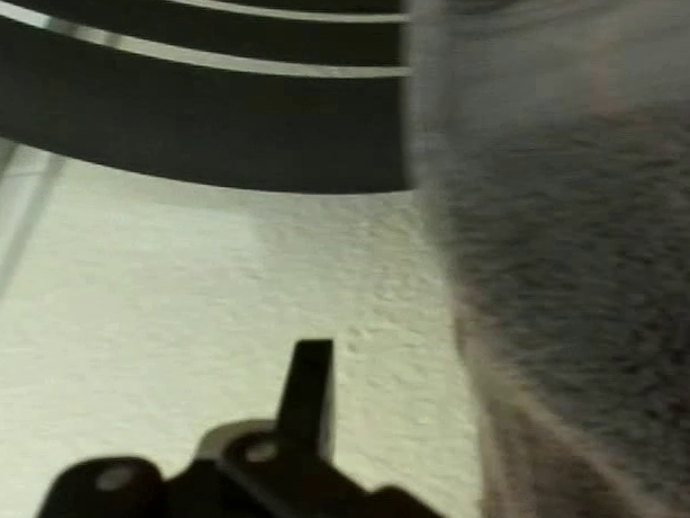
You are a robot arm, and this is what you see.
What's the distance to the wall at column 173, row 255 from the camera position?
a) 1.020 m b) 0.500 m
b
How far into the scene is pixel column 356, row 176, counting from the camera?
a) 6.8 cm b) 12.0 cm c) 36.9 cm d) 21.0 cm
c
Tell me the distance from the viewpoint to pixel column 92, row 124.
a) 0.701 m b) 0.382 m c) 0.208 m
b
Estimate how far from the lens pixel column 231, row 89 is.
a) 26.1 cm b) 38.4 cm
b
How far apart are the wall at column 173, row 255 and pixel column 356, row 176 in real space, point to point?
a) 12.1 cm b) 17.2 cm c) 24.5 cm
b
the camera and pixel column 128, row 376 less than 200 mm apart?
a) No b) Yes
a
